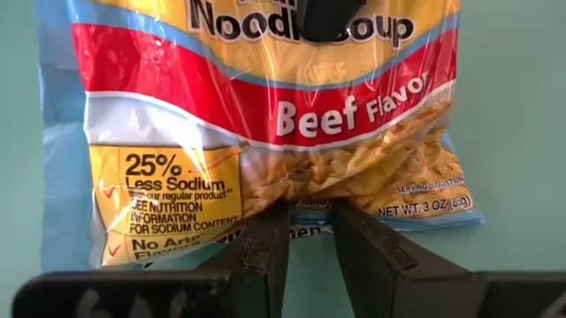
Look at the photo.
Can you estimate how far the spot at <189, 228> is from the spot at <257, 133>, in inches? 1.3 in
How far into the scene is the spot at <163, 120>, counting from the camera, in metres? 0.077 m
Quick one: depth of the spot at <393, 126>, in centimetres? 8.8 cm
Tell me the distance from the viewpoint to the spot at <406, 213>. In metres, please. 0.105 m
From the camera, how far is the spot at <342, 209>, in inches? 3.7 in
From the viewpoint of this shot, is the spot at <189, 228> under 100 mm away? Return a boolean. true
